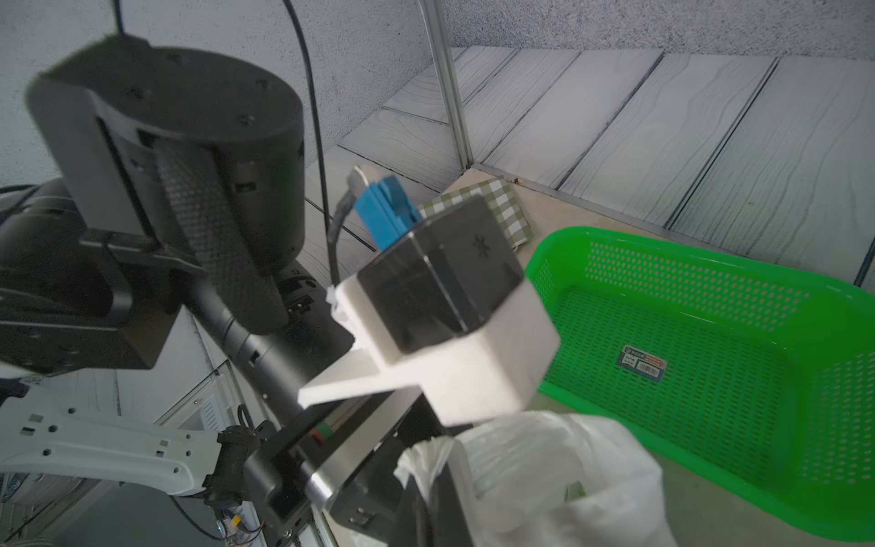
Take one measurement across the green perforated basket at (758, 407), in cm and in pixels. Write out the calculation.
Actual size ≈ 25.1 cm
Edge pixels: (686, 467), (732, 256)
Apparent size = sqrt((732 - 686)^2 + (467 - 256)^2) = 216 px
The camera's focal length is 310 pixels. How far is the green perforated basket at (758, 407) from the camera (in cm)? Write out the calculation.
Distance from the camera = focal length * actual size / apparent size = 310 * 25.1 / 216 = 36.0 cm
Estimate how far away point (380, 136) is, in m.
0.685
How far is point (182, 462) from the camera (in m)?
0.353
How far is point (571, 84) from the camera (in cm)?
53.4
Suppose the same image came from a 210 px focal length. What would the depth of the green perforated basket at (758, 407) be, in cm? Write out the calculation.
Distance from the camera = focal length * actual size / apparent size = 210 * 25.1 / 216 = 24.4 cm
